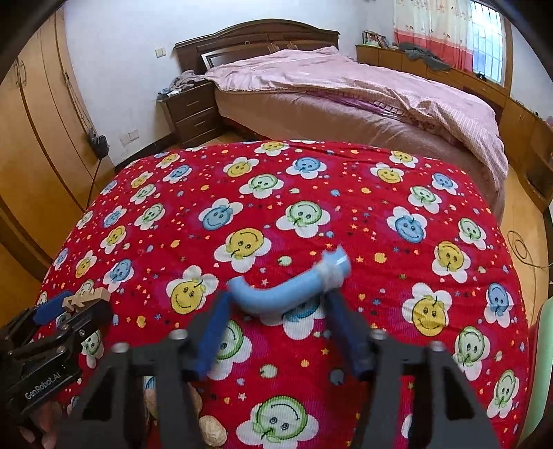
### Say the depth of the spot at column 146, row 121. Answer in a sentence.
The depth of the spot at column 146, row 121 is 1406 millimetres.

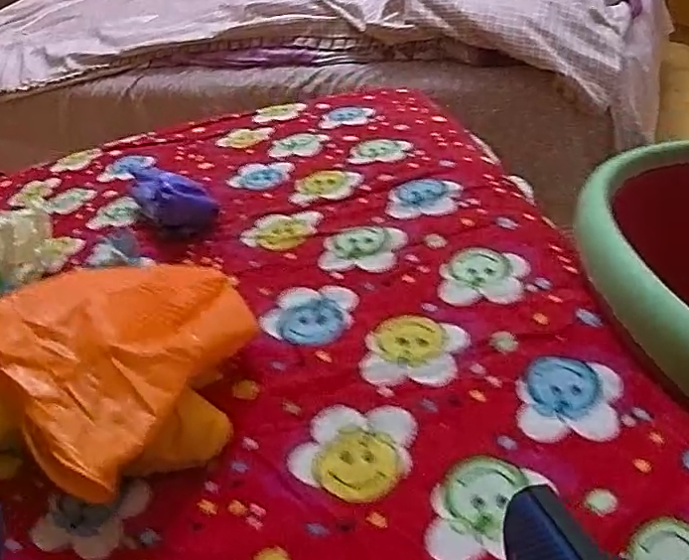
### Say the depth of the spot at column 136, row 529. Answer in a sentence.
The depth of the spot at column 136, row 529 is 168 millimetres.

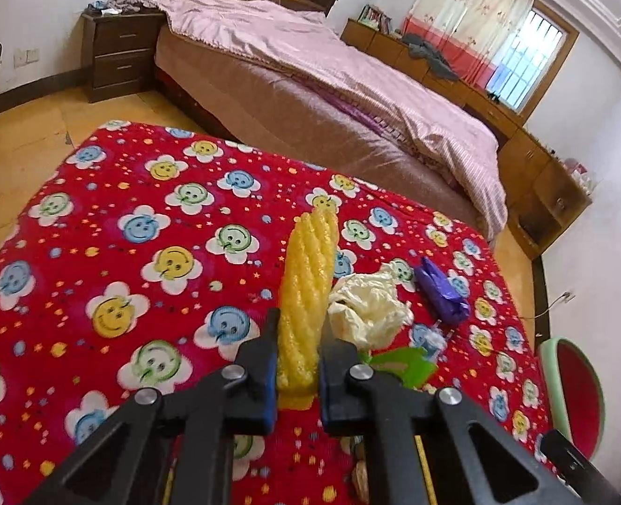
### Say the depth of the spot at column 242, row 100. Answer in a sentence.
The depth of the spot at column 242, row 100 is 1009 millimetres.

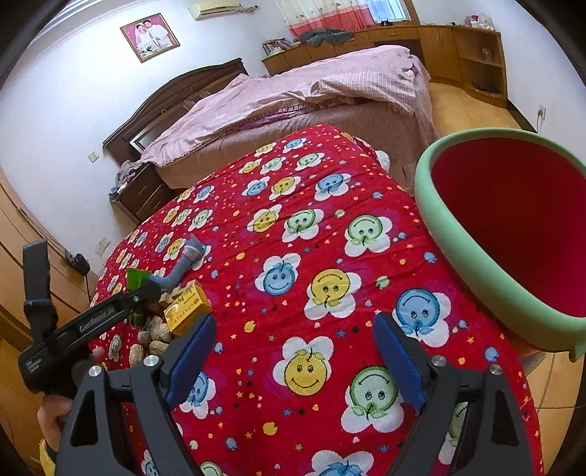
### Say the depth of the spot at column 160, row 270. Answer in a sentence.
The depth of the spot at column 160, row 270 is 250 millimetres.

